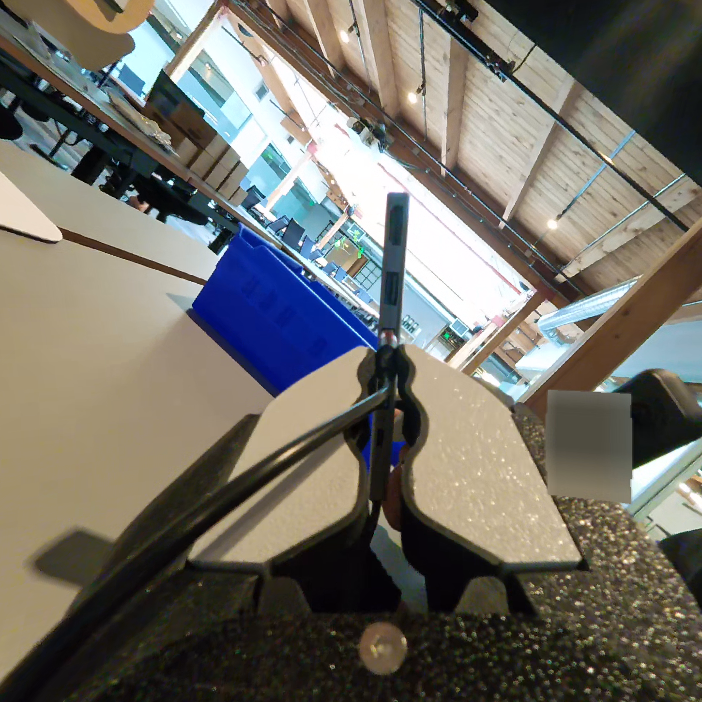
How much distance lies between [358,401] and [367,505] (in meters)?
0.03

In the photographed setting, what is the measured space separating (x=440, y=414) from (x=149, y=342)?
0.28 m

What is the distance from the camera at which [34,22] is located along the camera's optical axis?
1.51 metres

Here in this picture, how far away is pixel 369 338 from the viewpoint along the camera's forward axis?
0.60 m

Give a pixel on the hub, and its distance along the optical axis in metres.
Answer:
[394,246], 0.152 metres

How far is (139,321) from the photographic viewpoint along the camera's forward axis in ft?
1.07

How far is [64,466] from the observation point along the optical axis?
0.17 m

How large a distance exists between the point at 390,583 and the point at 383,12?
588.5cm

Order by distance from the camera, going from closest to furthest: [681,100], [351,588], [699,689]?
1. [699,689]
2. [351,588]
3. [681,100]

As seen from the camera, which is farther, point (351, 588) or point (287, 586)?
point (351, 588)

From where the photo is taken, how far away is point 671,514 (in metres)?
3.78

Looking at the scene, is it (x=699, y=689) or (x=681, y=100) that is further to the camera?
(x=681, y=100)

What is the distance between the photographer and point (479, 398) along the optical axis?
0.10 meters

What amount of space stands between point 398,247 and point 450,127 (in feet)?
18.85

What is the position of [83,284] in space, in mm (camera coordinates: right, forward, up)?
(-192, 312, 45)

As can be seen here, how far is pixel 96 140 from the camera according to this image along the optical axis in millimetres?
1756

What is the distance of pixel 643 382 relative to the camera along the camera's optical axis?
20.6 centimetres

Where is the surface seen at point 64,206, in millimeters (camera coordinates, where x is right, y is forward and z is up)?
(-272, 422, 135)
